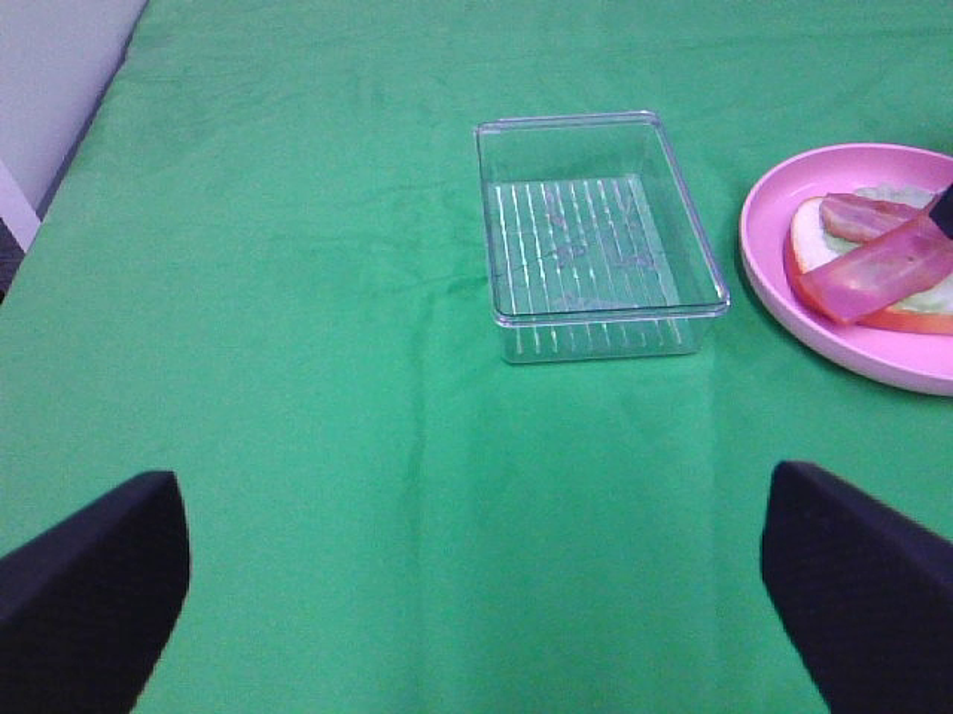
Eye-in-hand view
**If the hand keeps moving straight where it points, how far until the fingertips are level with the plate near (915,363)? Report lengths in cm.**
29 centimeters

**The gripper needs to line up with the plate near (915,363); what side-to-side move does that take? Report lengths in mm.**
Right 264 millimeters

